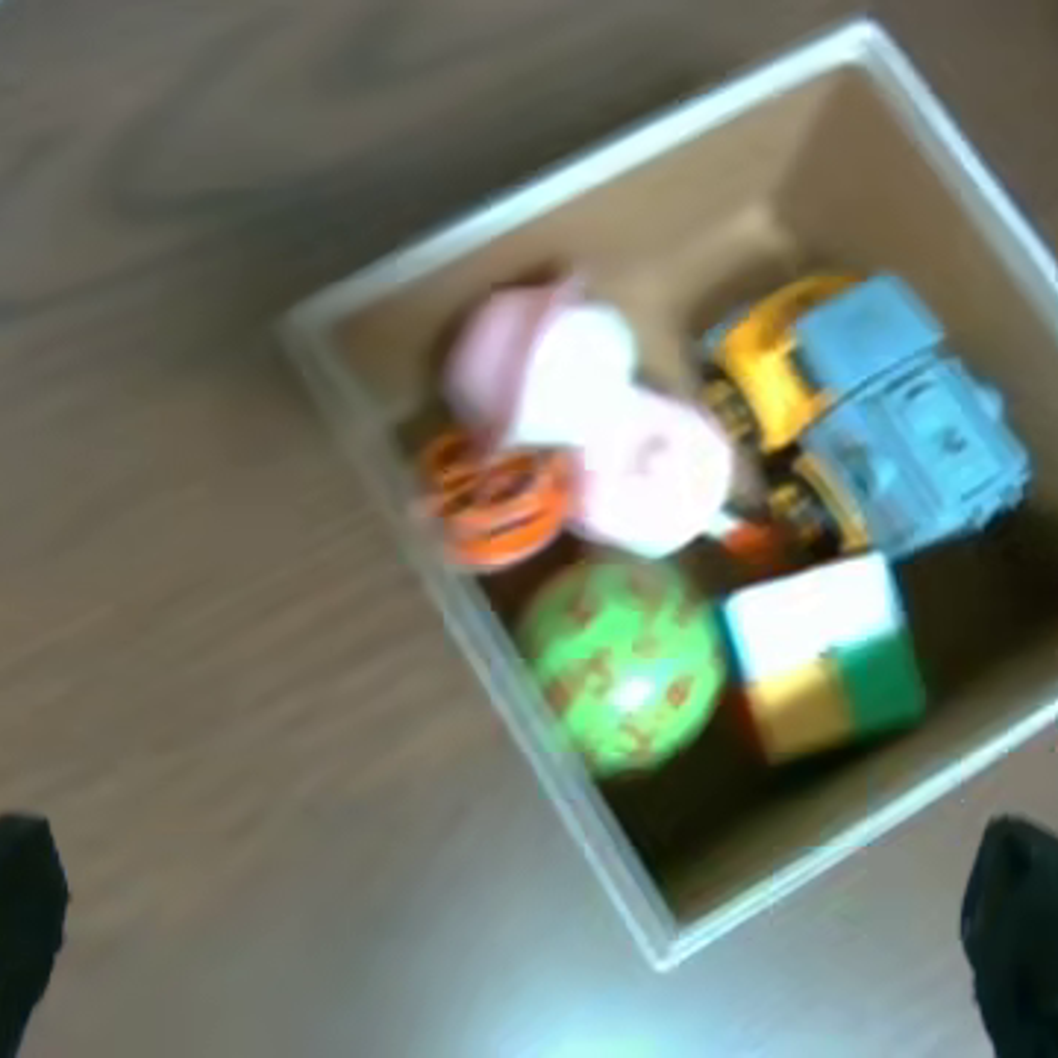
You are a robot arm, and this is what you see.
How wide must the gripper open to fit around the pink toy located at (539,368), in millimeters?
57 mm
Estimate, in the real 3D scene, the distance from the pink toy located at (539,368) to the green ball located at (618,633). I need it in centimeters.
8.0 cm
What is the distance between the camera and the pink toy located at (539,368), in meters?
0.279 m
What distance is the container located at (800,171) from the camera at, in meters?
0.330 m
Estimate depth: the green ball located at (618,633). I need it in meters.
0.271 m
